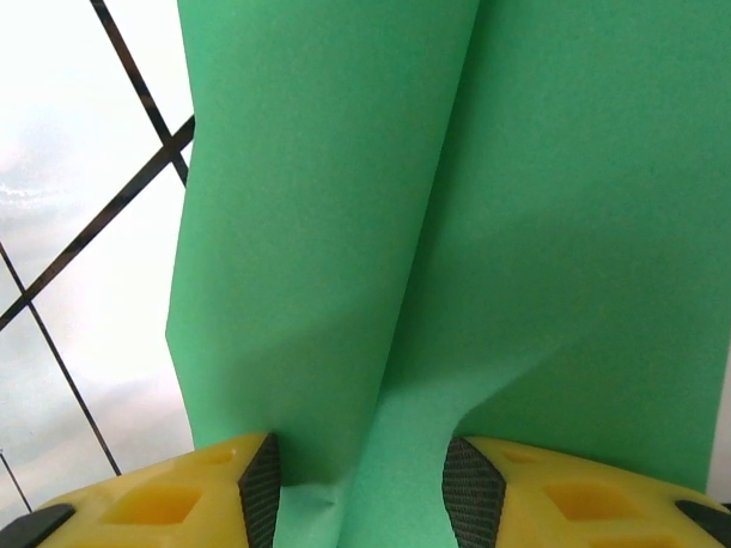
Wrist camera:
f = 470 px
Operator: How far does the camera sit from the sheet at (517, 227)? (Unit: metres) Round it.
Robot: The sheet at (517, 227) has a depth from the camera of 0.07 metres.
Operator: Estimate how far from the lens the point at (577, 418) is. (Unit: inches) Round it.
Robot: The camera is separated from the point at (577, 418) by 3 inches.
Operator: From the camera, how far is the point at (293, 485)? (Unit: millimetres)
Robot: The distance from the camera to the point at (293, 485) is 100 millimetres.
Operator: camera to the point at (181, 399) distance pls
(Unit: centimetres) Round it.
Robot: The camera is separated from the point at (181, 399) by 13 centimetres.
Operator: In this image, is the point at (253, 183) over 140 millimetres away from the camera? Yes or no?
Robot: no
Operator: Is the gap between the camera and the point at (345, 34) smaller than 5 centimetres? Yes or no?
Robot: no
